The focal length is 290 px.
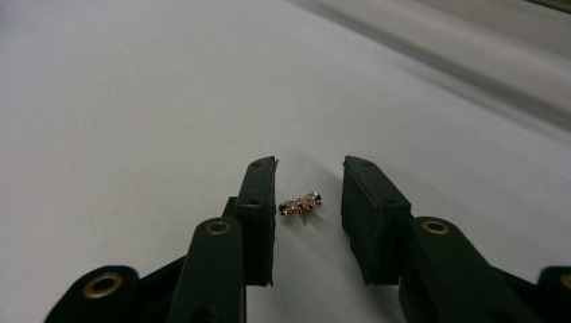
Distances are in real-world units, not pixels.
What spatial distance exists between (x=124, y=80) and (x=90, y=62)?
3.5 cm

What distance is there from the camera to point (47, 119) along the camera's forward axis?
164mm

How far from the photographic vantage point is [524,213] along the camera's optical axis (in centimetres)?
10.1

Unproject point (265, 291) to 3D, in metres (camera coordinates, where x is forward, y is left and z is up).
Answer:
(0.104, 0.007, -0.046)

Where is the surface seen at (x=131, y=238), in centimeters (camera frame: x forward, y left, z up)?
(12.1, 6.4, -3.2)

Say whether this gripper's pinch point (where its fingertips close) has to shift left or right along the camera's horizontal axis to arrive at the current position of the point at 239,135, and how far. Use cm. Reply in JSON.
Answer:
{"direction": "left", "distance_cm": 3.0}

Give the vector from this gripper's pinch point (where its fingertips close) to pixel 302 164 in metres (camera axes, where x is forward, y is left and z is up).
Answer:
(0.012, 0.002, 0.005)

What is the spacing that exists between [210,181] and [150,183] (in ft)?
0.095

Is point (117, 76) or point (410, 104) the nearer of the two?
point (410, 104)

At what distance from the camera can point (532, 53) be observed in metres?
0.131

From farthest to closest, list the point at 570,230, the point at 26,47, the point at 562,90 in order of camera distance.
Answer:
1. the point at 26,47
2. the point at 562,90
3. the point at 570,230

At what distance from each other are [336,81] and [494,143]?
71 millimetres

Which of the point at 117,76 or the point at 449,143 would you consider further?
the point at 117,76

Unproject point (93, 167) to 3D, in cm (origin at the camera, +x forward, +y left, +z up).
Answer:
(14.2, 9.3, -0.3)

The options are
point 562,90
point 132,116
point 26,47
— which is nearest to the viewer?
point 562,90

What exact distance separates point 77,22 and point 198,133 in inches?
5.86

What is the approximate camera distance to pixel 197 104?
15.0cm

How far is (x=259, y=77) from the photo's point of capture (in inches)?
5.95

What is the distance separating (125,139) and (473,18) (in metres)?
0.185

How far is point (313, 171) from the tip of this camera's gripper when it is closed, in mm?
10

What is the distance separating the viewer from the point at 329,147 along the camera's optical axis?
12.6cm

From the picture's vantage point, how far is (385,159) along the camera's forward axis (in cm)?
11.9

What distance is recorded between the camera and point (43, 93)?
0.573 ft

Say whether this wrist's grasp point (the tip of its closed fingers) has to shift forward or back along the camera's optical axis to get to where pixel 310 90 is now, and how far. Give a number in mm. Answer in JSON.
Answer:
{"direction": "forward", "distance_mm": 29}

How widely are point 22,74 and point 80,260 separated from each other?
14.5 centimetres

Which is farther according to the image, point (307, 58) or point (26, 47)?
point (26, 47)

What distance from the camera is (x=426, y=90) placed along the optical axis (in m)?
0.131
